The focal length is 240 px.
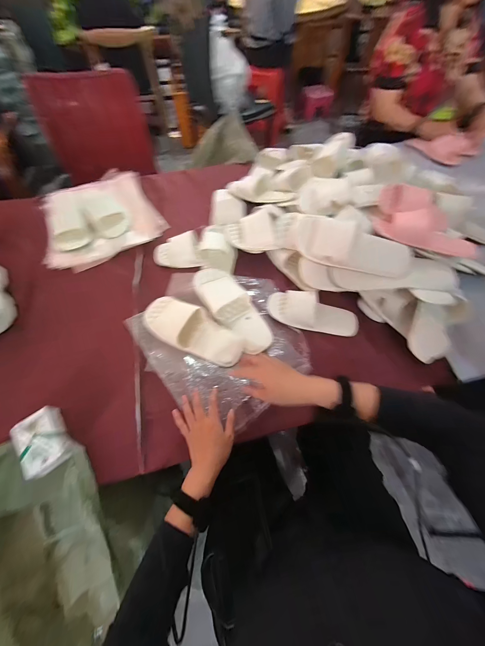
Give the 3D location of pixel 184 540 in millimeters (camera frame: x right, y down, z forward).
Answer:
(-87, 328, 358)

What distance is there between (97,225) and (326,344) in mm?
752

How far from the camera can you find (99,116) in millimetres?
1627

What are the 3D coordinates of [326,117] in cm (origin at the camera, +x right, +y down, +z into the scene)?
(70.4, -172.9, 200.0)

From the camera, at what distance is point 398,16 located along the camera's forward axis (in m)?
0.823

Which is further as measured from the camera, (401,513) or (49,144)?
(49,144)

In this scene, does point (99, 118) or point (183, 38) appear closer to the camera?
point (183, 38)

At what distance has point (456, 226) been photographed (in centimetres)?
71.6

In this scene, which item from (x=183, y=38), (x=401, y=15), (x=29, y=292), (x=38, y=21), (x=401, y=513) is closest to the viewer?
(x=401, y=513)

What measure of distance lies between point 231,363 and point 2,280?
2.110 feet

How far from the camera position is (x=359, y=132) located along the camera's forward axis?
1.148 metres

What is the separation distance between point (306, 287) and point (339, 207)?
227 millimetres

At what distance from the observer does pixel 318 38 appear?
1.555m

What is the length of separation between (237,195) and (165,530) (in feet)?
2.757

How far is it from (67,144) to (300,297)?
1.954 meters

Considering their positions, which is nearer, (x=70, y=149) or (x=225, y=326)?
(x=225, y=326)

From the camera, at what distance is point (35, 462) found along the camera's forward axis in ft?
1.439

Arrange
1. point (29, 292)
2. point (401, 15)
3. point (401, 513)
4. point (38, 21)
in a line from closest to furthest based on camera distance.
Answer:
point (401, 513)
point (29, 292)
point (401, 15)
point (38, 21)

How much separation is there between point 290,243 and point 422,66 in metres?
0.920

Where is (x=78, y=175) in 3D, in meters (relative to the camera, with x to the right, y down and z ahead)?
(-1.150, -1.037, 1.670)

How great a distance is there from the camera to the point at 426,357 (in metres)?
0.556

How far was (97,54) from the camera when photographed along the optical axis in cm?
148.6

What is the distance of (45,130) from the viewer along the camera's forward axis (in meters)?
1.466
